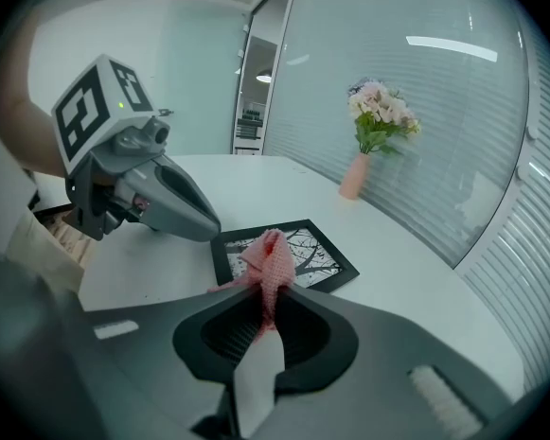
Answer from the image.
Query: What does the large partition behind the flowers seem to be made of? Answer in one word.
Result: Glass
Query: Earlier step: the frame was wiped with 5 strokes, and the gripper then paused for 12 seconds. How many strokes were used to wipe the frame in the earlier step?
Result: The frame was wiped with 5 strokes.
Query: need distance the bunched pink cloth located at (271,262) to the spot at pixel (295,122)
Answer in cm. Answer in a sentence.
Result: As the crow flies, the bunched pink cloth located at (271,262) to the spot at pixel (295,122) is 73.4 cm.
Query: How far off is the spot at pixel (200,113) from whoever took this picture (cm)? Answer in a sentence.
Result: The spot at pixel (200,113) lies at roughly 120.5 cm from the camera.
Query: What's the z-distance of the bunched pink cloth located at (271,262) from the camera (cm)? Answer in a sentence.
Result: From the viewpoint of this photo, the bunched pink cloth located at (271,262) is 10.3 cm away.
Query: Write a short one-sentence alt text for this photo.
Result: A gripper holds a bunched pink cloth over a white table with a framed picture and a vase of flowers.
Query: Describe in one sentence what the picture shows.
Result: A wide-angle view shows one gripper pinching a pink cloth near a black-framed picture on a white table, with a second gripper bearing a black-and-white marker cube at the left and a vase of flowers behind.
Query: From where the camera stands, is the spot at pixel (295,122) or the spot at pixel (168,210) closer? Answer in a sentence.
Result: Of the spot at pixel (295,122) and the spot at pixel (168,210), the camera is closer to the spot at pixel (168,210).
